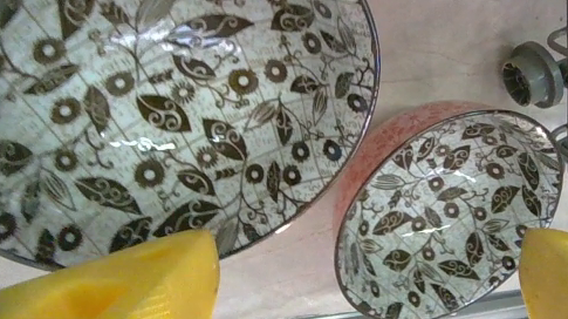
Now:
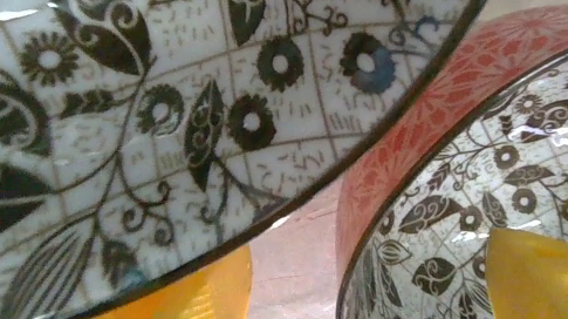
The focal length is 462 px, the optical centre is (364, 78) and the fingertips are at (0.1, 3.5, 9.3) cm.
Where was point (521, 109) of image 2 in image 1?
[439, 154]
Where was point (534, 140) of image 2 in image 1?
[451, 171]
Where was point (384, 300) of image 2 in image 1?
[365, 271]
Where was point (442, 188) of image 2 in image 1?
[397, 206]
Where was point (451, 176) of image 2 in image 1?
[402, 198]
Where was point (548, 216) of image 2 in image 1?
[467, 218]
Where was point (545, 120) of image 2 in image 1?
[455, 159]
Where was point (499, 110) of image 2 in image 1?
[425, 156]
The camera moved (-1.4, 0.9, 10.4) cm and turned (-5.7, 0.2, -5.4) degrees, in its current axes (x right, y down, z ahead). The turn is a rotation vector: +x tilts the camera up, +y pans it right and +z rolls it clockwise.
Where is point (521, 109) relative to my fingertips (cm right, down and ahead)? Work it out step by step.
In image 1: (439, 154)
Lens distortion: small
Corrected for the turn = (439, 154) rotated by (5.7, -0.2, 5.4) degrees = (431, 114)
Disparity in x = 431 - 521 = -90 px
Pixels from centre = 431 - 364 = 67 px
Depth = (focal length * move right - pixels from centre * move ahead) / disparity = (462 * (-1.4) - 67 * 10.4) / (-90) = (-646.8 - 696.8) / (-90) = -1343.6 / (-90) = 14.9 cm
Right of the camera = (x - centre x) * depth / focal length = (521 - 364) * 14.9 / 462 = 5.1 cm
Down from the camera = (y - centre y) * depth / focal length = (109 - 78) * 14.9 / 462 = 1.0 cm
Offset = (right, down, depth) - fingertips = (5.1, 1.0, 14.9) - (0.1, 3.5, 9.3) = (5.0, -2.5, 5.6) cm
Between the fingers? no
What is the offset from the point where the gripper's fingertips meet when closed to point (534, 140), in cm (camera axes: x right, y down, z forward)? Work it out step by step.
In image 1: (451, 171)
Lens distortion: small
Corrected for the turn = (451, 171) rotated by (5.7, -0.2, 5.4) degrees = (441, 132)
Disparity in x = 441 - 534 = -93 px
Pixels from centre = 441 - 364 = 77 px
Depth = (focal length * move right - pixels from centre * move ahead) / disparity = (462 * (-1.4) - 77 * 10.4) / (-93) = (-646.8 - 800.8) / (-93) = -1447.6 / (-93) = 15.6 cm
Right of the camera = (x - centre x) * depth / focal length = (534 - 364) * 15.6 / 462 = 5.7 cm
Down from the camera = (y - centre y) * depth / focal length = (140 - 78) * 15.6 / 462 = 2.1 cm
Offset = (right, down, depth) - fingertips = (5.7, 2.1, 15.6) - (0.1, 3.5, 9.3) = (5.6, -1.4, 6.3) cm
Between the fingers? no
